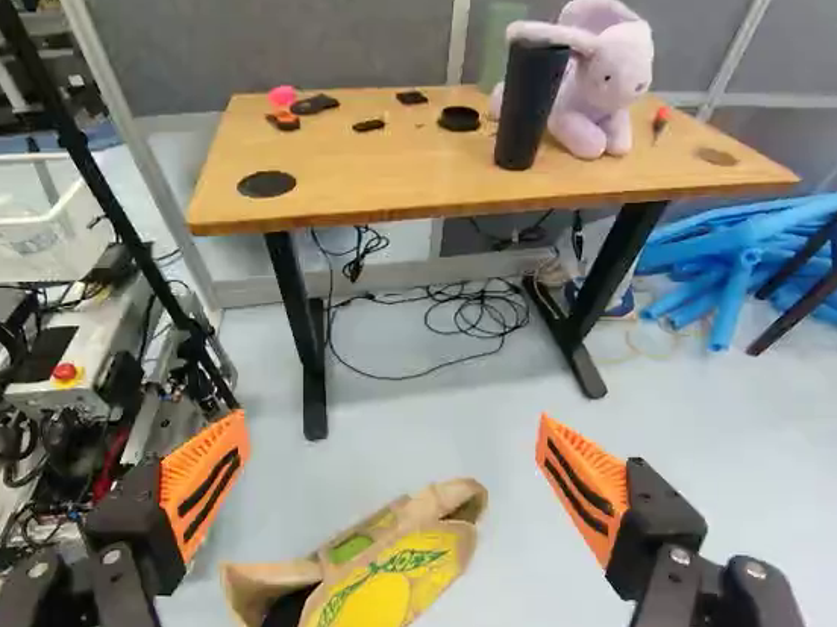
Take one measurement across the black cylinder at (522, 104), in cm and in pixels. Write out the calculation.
True size ~ 7.7 cm
Edges: (502, 101), (551, 109)
Size in pixels = sqrt((551 - 502)**2 + (109 - 101)**2) = 50 px
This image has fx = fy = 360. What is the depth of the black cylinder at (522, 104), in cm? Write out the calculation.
Distance = focal length * true size / size in pixels = 360 * 7.7 / 50 = 55.4 cm
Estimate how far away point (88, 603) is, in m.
0.104
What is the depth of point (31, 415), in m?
0.519
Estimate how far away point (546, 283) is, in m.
1.452
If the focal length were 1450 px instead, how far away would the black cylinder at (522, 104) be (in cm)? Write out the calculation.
Distance = focal length * true size / size in pixels = 1450 * 7.7 / 50 = 223.3 cm
